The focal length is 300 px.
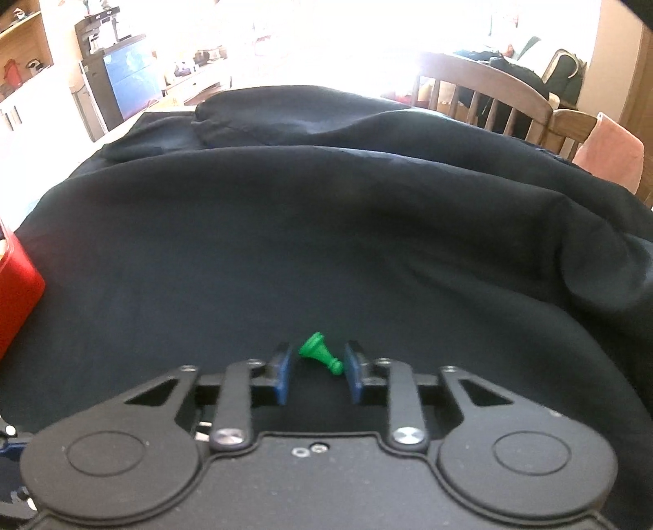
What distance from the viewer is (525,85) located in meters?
0.47

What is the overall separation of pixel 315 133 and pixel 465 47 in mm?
2269

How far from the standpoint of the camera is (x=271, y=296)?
7.82 inches

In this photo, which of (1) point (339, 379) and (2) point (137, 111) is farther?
(2) point (137, 111)

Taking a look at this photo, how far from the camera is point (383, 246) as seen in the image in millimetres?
203

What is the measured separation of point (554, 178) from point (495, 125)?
0.65 meters

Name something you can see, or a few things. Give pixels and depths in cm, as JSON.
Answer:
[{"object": "dark-clothed table", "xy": [326, 228], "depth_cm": 21.1}, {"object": "pawn", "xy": [320, 352], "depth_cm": 16.4}]

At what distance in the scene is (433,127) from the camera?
0.687 feet

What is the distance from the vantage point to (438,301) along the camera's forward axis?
182 mm

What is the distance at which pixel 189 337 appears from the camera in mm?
184

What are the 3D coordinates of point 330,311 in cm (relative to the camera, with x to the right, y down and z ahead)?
(0.7, 2.0, 18.9)

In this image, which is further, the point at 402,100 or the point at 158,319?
the point at 402,100

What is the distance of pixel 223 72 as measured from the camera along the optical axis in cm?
230.4

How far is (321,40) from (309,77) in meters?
1.27

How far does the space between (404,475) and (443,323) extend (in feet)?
0.47

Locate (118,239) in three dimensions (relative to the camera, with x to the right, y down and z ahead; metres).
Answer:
(-0.190, -0.038, 0.241)

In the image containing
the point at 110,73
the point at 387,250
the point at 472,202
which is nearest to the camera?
the point at 472,202

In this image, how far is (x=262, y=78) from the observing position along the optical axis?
2736mm
